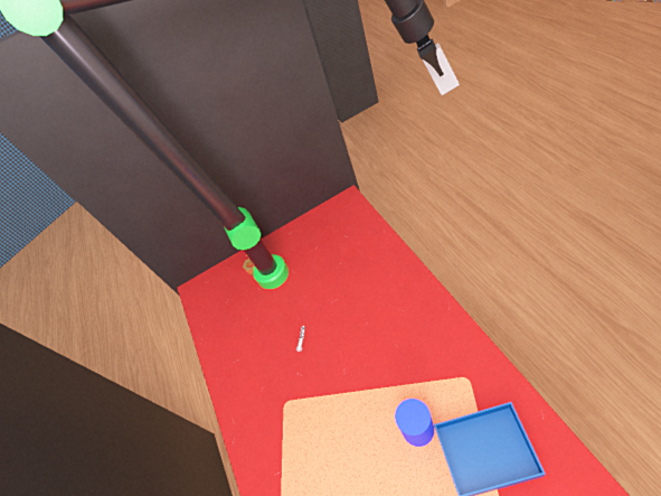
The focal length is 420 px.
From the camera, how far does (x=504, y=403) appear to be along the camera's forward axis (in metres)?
0.648

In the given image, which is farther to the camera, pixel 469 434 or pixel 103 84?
pixel 469 434

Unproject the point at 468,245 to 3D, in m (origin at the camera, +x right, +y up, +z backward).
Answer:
(0.585, 0.011, -1.788)

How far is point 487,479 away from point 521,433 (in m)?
0.086

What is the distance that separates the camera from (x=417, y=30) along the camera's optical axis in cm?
70.7

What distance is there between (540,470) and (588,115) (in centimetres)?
198.3

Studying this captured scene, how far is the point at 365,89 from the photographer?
2445 millimetres

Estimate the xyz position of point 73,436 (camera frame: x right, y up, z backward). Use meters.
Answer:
(-0.545, -0.398, -0.897)

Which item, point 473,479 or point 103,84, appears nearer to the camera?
point 103,84

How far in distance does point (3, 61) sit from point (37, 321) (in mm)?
2055

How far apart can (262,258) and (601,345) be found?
48.34 inches

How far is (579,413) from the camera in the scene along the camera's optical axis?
1318 millimetres

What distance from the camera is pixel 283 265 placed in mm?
921

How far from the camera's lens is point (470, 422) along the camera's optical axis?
26.15 inches

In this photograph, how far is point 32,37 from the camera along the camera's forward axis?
1.935ft

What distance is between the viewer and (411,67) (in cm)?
268.1

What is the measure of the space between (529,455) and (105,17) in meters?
0.889

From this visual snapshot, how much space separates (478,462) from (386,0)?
2.414 feet

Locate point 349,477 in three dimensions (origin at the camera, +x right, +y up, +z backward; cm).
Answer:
(3.0, -36.2, -66.7)

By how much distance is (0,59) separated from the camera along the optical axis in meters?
0.590
